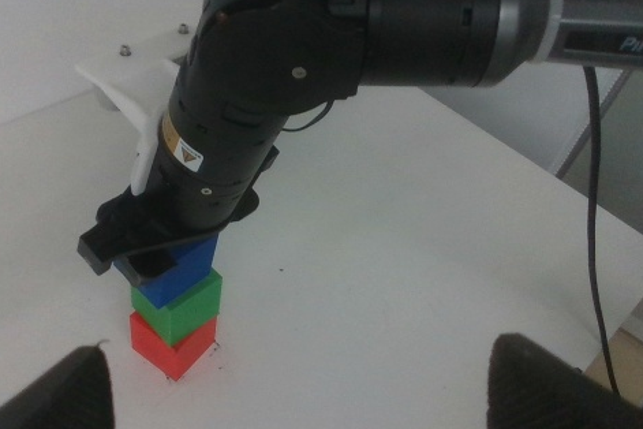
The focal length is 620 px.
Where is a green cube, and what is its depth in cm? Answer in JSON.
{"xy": [175, 320], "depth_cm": 44.7}
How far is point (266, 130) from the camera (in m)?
0.283
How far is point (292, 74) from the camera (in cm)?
24.3
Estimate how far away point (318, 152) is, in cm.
73.1
